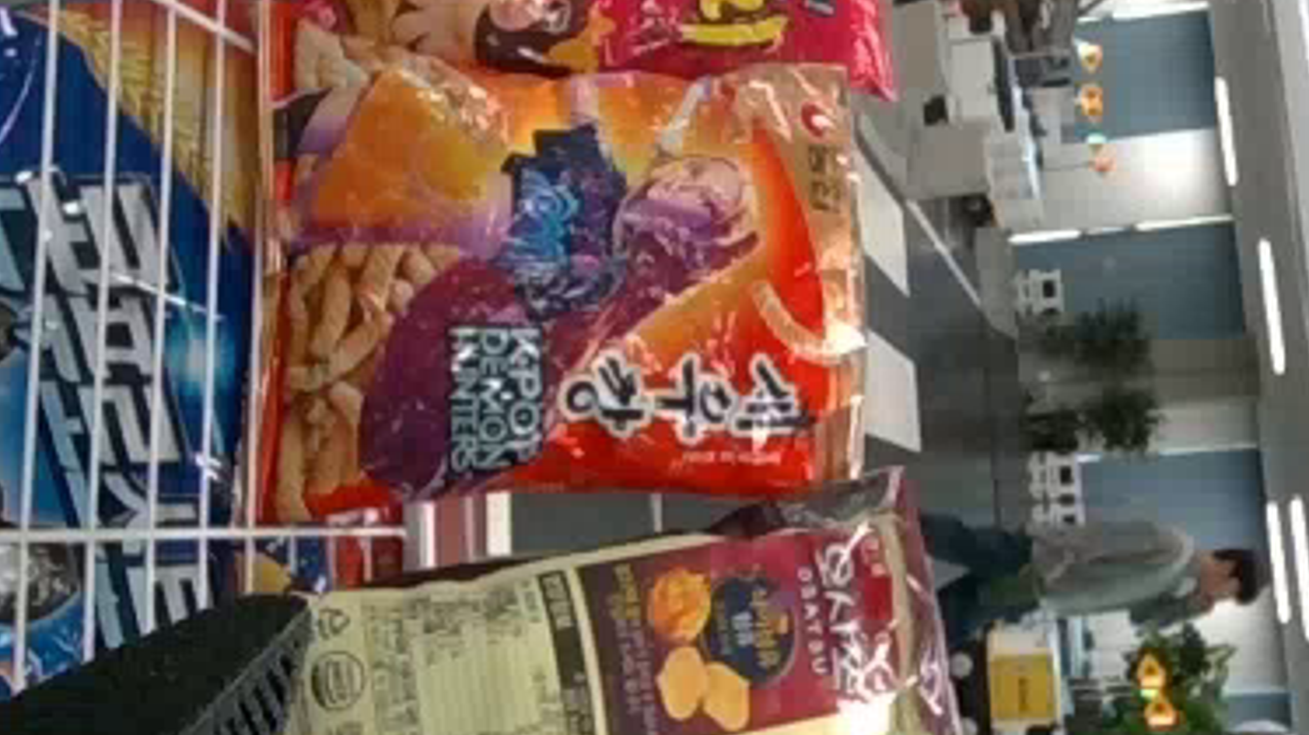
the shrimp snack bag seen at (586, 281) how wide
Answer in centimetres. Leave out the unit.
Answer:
19.3
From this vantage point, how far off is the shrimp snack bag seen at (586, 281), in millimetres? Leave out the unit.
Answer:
456
